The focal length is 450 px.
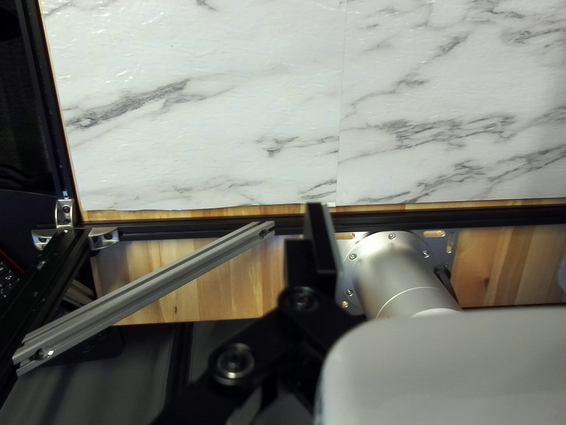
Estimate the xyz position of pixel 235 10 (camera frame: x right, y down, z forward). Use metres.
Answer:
(-0.048, -0.205, 0.450)

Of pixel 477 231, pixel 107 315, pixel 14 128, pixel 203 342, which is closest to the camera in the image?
pixel 107 315

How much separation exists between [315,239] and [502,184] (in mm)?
522

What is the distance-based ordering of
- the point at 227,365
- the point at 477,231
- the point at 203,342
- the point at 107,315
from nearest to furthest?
the point at 227,365, the point at 107,315, the point at 477,231, the point at 203,342

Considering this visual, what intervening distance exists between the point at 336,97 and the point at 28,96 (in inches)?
45.77

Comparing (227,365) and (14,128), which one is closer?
(227,365)

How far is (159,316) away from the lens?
60.4 cm

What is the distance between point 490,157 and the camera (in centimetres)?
55.0

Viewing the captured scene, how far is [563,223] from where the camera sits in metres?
0.588

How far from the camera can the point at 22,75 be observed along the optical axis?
126.9cm

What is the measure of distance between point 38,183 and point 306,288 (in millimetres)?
1460

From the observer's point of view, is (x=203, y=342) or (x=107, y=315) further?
(x=203, y=342)

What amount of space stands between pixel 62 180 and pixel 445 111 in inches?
17.78

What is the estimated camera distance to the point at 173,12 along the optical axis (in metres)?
0.444

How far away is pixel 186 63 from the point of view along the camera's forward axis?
1.527 ft

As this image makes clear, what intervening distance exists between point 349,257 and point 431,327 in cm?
50.8

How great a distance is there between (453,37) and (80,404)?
3.049 ft

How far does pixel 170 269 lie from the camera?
0.437 m

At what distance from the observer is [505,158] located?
0.552 metres

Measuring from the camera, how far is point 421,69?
49.6 cm

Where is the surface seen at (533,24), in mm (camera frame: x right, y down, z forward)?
(269, -202, 489)

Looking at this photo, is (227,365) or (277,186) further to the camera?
(277,186)

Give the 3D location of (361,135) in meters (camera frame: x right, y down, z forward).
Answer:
(0.091, -0.089, 0.521)
